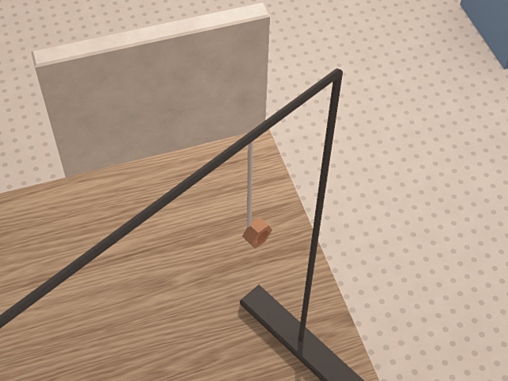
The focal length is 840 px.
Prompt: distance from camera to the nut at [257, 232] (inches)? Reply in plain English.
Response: I'd estimate 24.1 in.

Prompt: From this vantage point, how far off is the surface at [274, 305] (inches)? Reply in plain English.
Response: Depth: 36.4 in.

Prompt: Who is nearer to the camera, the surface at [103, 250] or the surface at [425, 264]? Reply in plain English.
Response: The surface at [103, 250].

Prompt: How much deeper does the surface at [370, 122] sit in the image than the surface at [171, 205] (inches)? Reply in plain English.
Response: 46.9 in, approximately.

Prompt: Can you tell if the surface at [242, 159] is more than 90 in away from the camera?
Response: No

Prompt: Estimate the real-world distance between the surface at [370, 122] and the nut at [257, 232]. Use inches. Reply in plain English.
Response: roughly 64.4 in

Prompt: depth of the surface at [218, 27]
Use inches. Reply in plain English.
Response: About 60.2 in.

